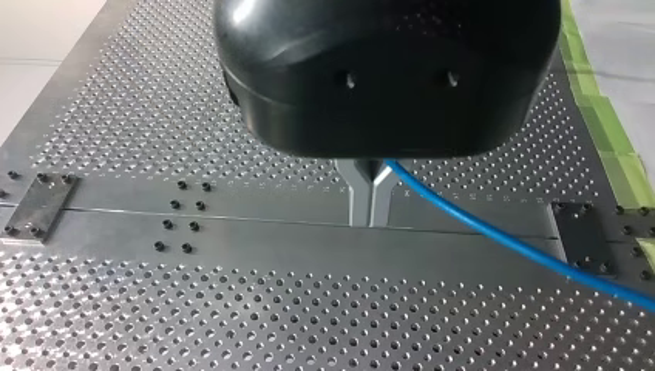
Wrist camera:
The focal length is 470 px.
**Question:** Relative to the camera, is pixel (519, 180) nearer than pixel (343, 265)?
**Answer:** nope

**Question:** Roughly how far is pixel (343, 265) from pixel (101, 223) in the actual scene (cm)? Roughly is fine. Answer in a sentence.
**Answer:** It comes to 28 centimetres.

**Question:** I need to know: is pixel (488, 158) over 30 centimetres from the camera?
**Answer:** yep

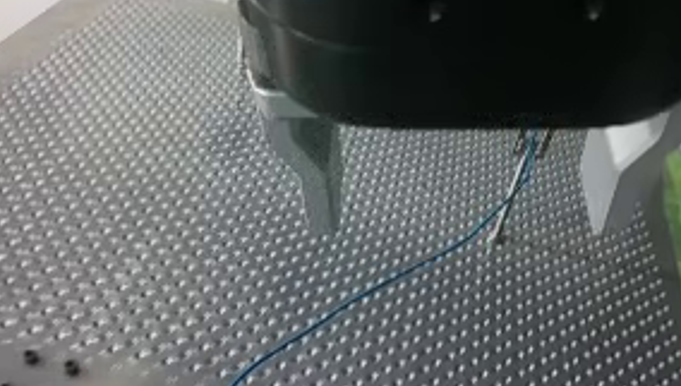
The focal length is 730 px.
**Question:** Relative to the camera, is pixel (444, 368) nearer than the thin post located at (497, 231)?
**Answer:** yep

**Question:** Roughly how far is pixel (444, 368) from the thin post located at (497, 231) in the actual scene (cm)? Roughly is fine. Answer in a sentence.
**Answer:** It comes to 19 centimetres.

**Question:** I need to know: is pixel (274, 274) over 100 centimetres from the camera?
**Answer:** nope

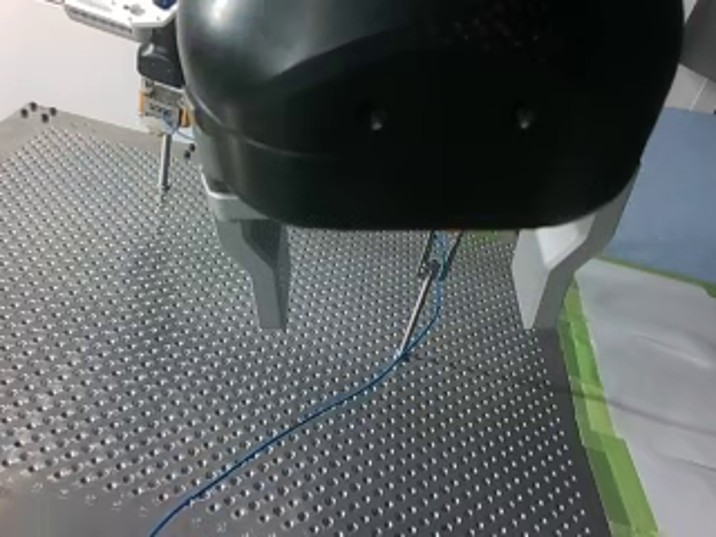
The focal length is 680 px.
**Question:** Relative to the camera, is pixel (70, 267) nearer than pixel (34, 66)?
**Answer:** yep

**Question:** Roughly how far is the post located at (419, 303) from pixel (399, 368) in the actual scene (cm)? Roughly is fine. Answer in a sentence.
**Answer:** It comes to 8 centimetres.

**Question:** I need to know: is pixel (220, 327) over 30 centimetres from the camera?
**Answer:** yep

